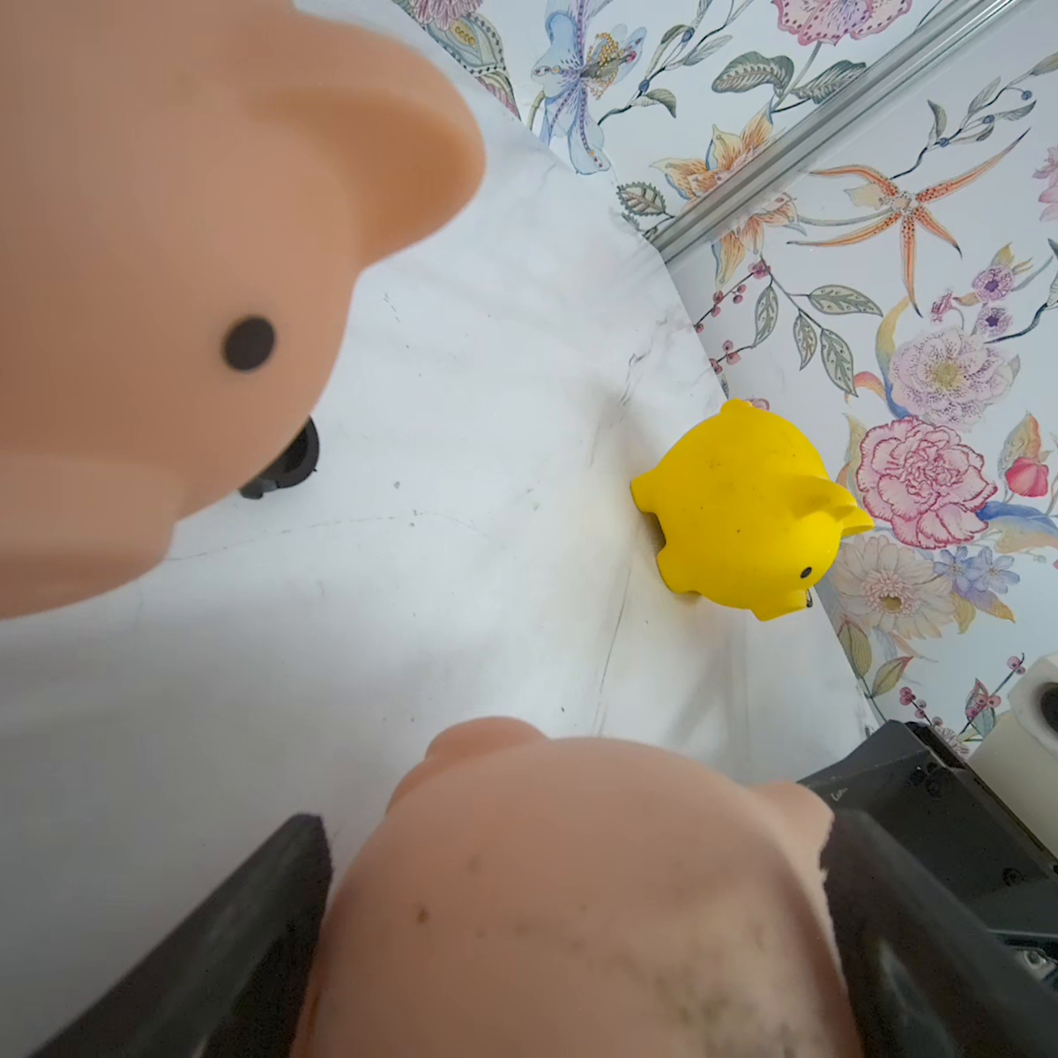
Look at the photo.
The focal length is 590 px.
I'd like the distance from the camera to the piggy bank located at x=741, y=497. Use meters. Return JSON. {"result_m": 0.317}
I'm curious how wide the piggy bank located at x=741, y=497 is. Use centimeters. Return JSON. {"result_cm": 10.8}
